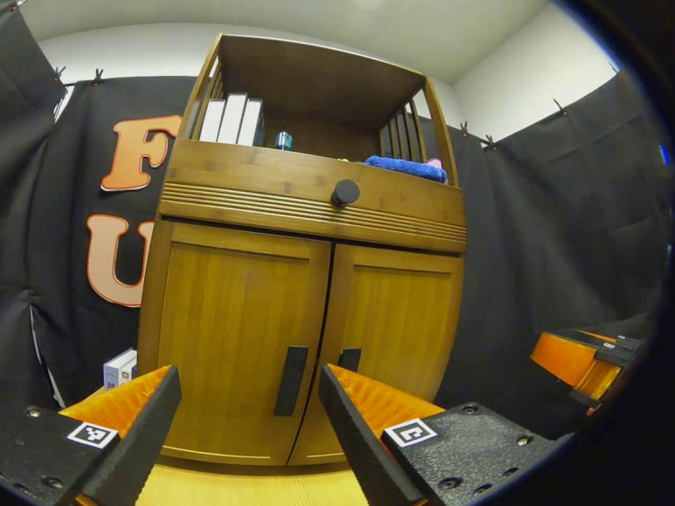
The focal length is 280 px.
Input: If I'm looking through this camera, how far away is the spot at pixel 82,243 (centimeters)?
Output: about 60.7 cm
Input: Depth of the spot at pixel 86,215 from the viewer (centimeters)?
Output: about 60.5 cm
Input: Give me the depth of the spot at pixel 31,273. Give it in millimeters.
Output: about 487 mm
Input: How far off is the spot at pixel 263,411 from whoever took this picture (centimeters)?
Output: about 40.2 cm
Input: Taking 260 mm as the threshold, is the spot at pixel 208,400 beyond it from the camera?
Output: yes
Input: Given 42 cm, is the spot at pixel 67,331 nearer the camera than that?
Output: no
